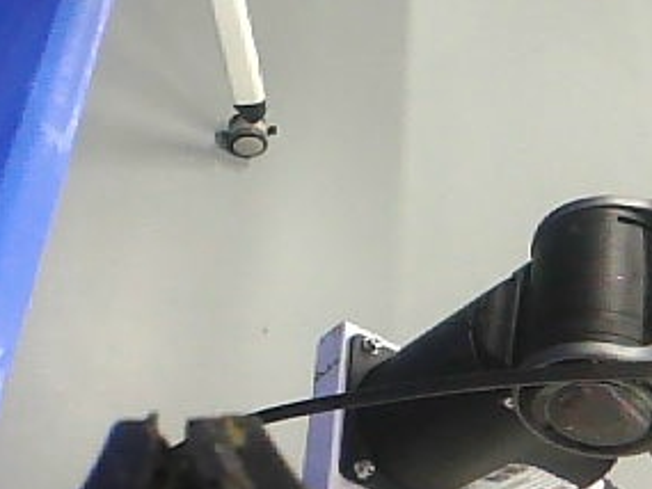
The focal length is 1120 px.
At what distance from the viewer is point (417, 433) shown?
502 millimetres

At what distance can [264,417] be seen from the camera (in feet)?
1.491

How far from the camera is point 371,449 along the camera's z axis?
530mm

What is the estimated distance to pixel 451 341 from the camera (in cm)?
49.1

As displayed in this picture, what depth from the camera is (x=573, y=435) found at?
0.442 meters

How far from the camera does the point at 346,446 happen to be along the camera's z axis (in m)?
0.534

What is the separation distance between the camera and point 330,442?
1.754 ft

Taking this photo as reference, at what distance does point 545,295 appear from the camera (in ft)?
1.449

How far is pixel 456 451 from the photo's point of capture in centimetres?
49.0
